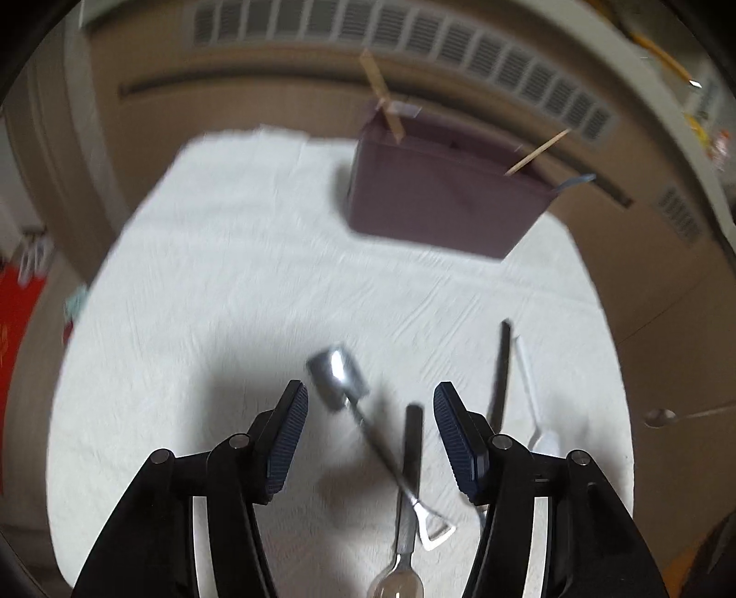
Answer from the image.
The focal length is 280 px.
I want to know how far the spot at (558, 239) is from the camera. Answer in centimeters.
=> 34.9 cm
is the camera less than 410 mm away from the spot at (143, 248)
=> yes
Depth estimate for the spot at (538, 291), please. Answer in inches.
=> 10.9 in
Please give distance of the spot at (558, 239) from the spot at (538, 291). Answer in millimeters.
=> 148 mm
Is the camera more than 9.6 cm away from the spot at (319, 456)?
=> yes
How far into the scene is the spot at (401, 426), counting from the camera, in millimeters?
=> 178 mm
